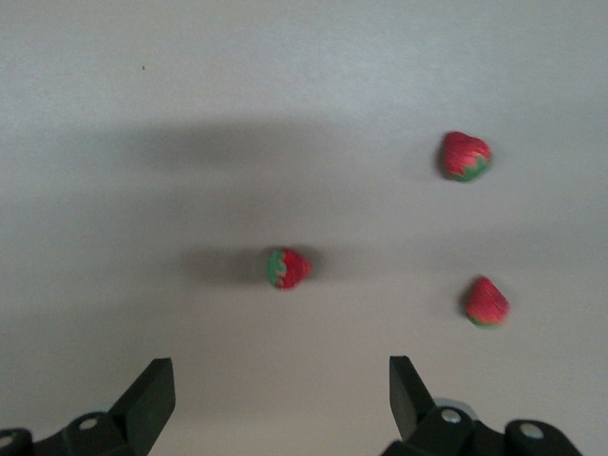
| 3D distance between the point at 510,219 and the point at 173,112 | 27 centimeters |
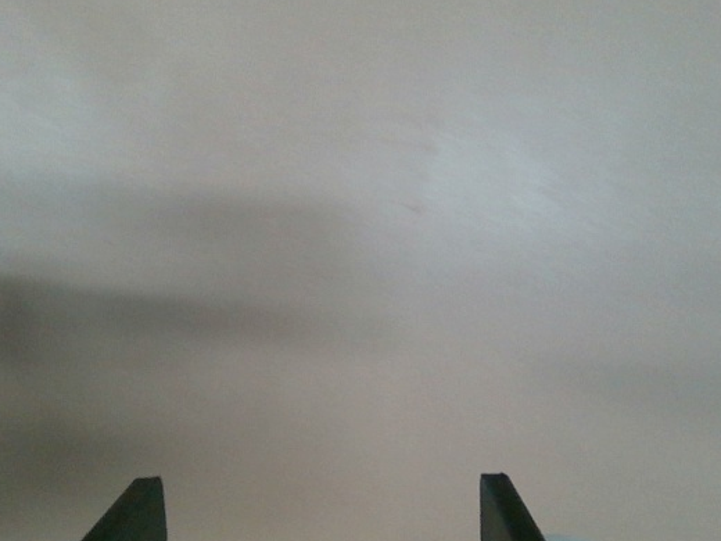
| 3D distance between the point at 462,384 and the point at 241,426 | 19 centimeters |
